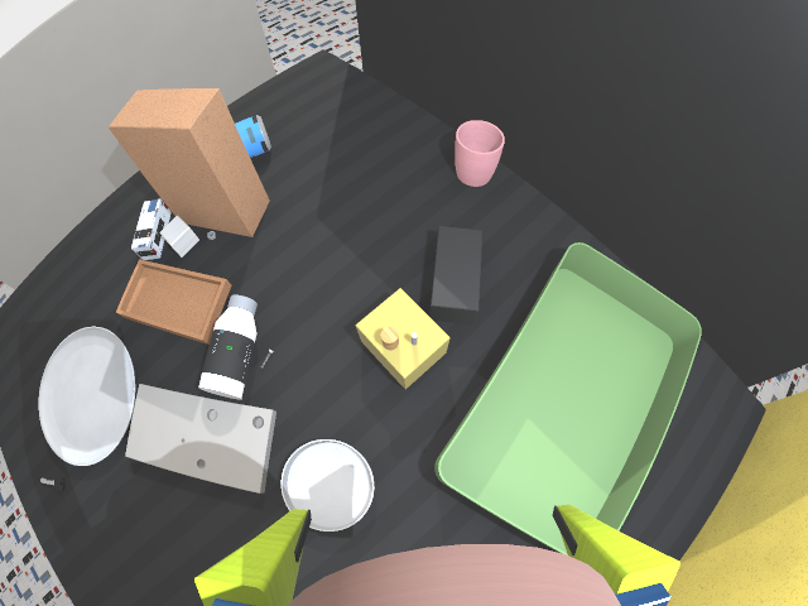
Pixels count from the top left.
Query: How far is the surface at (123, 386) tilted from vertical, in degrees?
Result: About 86 deg.
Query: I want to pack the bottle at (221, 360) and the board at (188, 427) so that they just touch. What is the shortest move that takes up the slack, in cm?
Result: About 0.5 centimeters.
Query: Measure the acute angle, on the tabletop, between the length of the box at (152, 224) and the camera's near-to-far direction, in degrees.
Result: About 1 deg.
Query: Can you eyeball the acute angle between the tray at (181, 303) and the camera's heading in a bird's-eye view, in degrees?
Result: About 74 deg.
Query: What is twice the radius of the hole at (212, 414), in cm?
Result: About 1.2 centimeters.
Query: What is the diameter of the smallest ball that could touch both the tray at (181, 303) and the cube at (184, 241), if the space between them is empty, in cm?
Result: About 2.0 centimeters.
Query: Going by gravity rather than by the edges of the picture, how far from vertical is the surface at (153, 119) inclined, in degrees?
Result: About 90 deg.
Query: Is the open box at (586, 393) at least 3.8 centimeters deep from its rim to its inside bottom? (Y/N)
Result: Y.
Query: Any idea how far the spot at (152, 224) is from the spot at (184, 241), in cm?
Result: About 5.5 centimeters.
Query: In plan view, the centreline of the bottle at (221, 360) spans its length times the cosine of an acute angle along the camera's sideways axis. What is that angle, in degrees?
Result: About 82 deg.
